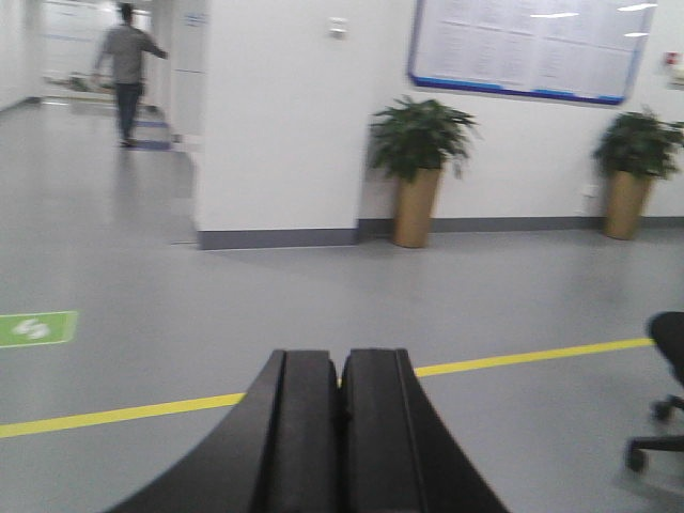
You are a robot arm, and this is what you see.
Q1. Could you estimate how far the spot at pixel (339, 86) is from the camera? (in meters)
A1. approximately 2.80 meters

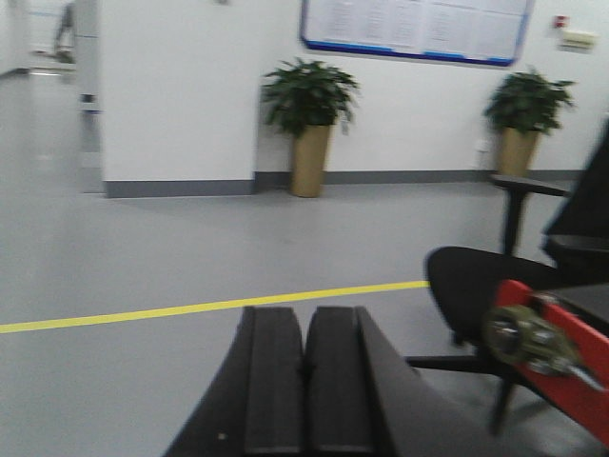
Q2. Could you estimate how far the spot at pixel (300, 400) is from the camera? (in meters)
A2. approximately 0.09 meters

